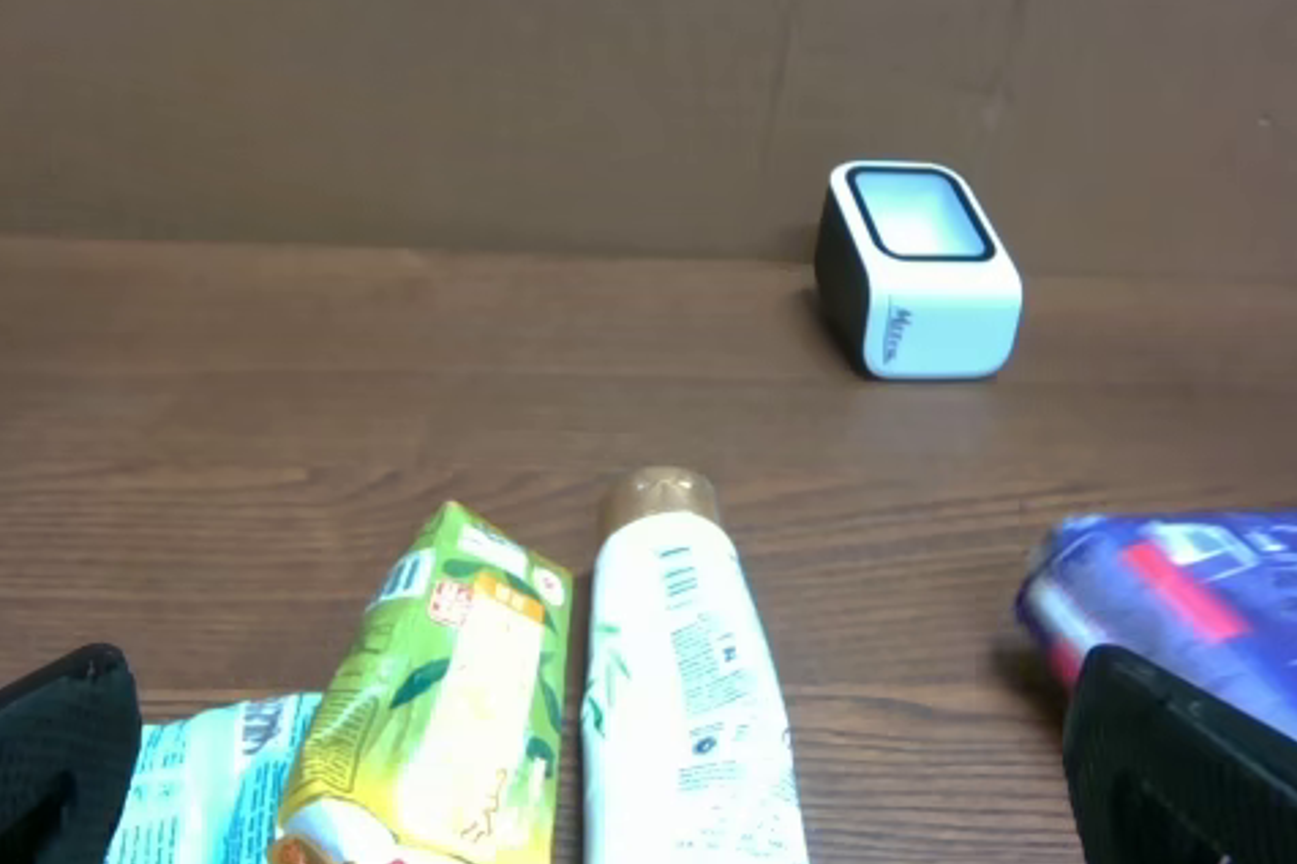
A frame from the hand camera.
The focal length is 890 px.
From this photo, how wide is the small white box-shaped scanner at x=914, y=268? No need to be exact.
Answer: Approximately 4 inches.
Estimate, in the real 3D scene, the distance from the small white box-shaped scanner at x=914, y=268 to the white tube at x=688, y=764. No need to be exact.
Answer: Approximately 13 inches.
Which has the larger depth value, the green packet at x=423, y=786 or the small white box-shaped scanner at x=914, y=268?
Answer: The small white box-shaped scanner.
